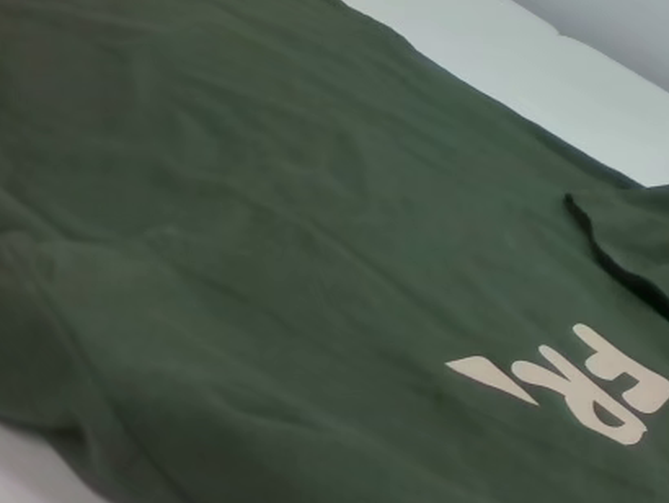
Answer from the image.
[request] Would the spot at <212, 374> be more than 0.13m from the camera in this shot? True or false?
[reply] True.
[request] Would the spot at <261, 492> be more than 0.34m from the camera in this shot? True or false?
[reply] False.
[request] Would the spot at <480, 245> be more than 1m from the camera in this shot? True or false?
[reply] False.
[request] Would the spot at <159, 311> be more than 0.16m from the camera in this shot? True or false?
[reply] True.
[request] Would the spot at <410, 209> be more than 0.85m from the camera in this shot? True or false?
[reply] False.
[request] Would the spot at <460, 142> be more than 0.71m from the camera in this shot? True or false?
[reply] False.
